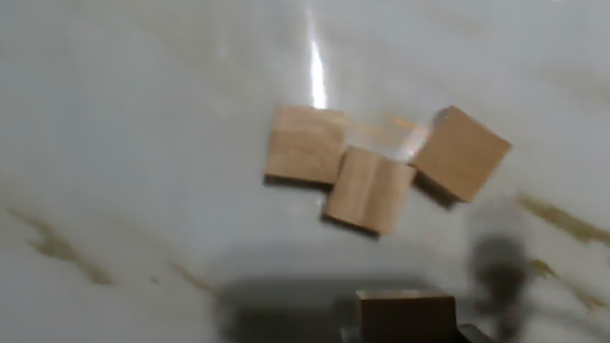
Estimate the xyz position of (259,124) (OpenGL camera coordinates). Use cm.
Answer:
(-2.1, 2.1, -29.0)

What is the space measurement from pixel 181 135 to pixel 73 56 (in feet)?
0.190

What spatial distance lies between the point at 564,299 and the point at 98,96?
0.748 feet

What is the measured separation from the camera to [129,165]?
28.8 cm

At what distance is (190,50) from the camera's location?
28.9cm

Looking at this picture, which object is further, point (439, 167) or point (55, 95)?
point (55, 95)

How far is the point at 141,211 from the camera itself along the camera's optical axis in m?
0.289

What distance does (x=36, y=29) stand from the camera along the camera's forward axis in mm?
286

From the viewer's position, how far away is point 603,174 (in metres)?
0.295

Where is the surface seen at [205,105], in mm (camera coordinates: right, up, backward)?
(-44, 29, -289)

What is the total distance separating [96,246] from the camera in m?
0.288

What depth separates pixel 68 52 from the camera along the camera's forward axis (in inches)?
11.28

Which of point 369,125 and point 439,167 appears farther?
point 369,125

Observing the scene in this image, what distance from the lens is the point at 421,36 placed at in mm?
293

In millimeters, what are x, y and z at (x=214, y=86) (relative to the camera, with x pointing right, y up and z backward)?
(-40, 38, -289)

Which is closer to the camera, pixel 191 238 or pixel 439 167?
pixel 439 167

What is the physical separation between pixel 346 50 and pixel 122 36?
0.099 m

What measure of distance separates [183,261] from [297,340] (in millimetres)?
63

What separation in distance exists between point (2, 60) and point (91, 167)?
60 millimetres

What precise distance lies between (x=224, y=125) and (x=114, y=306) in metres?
0.095

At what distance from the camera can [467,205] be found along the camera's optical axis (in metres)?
0.293
